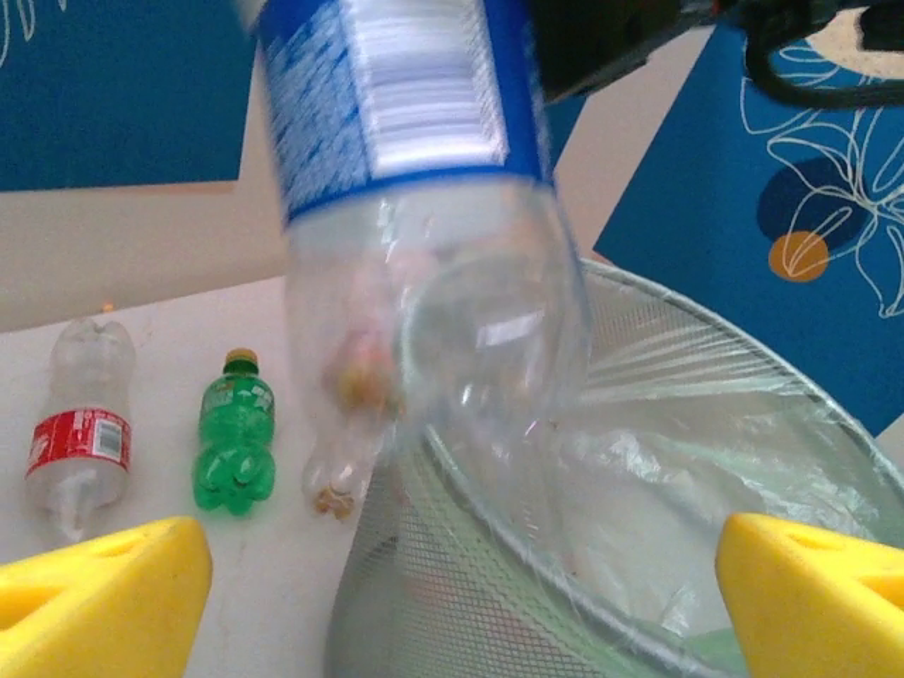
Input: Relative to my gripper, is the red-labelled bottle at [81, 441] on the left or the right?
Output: Relative to my fingers, the red-labelled bottle at [81, 441] is on my left.
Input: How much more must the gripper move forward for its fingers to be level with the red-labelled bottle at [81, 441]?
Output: Ignoring sideways offset, the red-labelled bottle at [81, 441] is ahead of the fingertips along the approach axis by 24.1 cm.
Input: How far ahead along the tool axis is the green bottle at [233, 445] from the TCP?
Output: Counting only the direction the gripper points, the green bottle at [233, 445] is ahead of the jaw tips by 27.8 cm.
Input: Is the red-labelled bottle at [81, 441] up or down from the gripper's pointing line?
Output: In the tool frame, the vertical direction toward the red-labelled bottle at [81, 441] is down.
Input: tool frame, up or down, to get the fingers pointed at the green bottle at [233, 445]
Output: To aim directly at the green bottle at [233, 445], the end effector must shift, in its own frame, down.
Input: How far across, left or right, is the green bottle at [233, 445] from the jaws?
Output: Centering the tool tip on the green bottle at [233, 445] calls for a sideways translation of 17.2 cm left.
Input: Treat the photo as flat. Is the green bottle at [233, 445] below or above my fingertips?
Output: In the photo, the green bottle at [233, 445] is above the fingertips.
